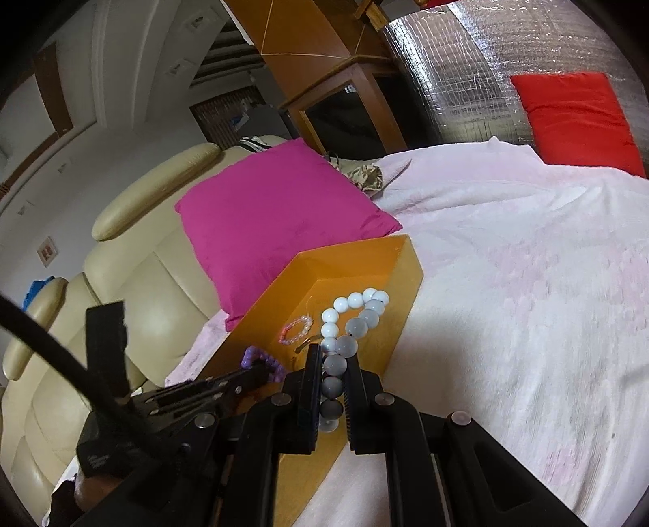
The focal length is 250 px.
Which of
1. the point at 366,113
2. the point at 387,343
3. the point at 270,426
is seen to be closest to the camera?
the point at 270,426

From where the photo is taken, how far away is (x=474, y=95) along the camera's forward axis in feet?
1.88

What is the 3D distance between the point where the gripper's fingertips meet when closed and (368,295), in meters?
0.05

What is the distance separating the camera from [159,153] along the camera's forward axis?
286.0 centimetres

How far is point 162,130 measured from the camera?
2771mm

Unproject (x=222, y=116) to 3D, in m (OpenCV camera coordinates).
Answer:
(-1.912, -3.065, 3.418)

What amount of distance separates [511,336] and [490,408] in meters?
0.07

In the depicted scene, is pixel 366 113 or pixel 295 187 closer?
pixel 295 187

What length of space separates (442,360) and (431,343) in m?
0.02

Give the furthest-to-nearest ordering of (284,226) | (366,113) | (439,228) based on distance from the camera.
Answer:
(366,113), (284,226), (439,228)

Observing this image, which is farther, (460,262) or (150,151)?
(150,151)

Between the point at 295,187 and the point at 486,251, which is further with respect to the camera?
the point at 295,187

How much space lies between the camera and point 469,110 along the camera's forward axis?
0.64 m

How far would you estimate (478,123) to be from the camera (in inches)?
25.60

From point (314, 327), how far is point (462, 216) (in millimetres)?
324

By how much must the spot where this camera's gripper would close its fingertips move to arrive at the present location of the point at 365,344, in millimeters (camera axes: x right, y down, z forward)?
(30, 12, 76)

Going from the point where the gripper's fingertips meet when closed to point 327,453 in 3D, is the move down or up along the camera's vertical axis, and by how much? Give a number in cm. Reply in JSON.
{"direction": "down", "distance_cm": 9.9}

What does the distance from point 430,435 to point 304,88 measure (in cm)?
107.8

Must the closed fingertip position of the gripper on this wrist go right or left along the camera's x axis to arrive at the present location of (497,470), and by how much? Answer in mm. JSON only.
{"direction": "right", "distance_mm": 45}

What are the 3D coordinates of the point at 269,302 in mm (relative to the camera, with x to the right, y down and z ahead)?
(-87, 23, 366)

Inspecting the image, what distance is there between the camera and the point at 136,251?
0.55 m

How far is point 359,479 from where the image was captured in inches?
6.13

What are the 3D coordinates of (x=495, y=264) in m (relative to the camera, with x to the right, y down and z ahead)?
(0.207, -0.028, 0.260)

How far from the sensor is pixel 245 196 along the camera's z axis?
1.539 feet

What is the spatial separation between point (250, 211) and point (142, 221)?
41.5 centimetres

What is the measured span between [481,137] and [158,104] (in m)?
4.24

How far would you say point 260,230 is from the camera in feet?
1.45
